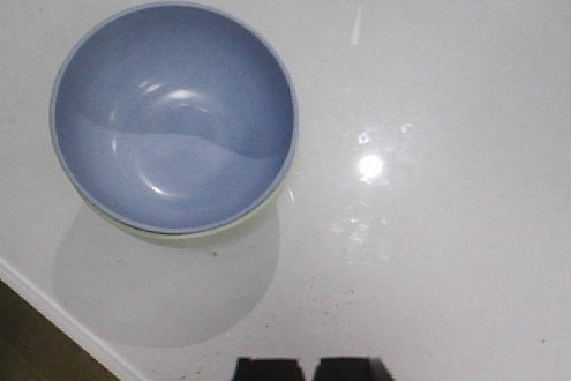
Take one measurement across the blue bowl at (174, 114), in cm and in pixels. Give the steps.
True size ≈ 13.5 cm
Edge pixels: (51, 118), (297, 118)
Apparent size = 297 - 51 = 246 px
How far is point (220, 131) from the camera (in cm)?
37.2
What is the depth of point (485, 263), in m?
0.36
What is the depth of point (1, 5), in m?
0.44
